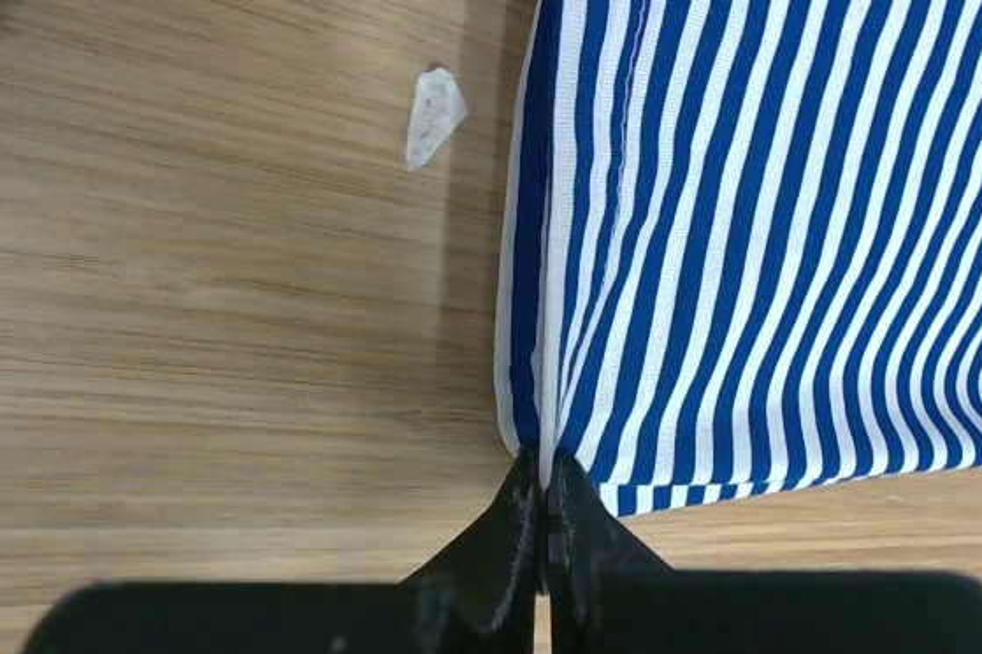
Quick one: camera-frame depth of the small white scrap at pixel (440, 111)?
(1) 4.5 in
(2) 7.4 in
(1)
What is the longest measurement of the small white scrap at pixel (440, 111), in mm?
14 mm
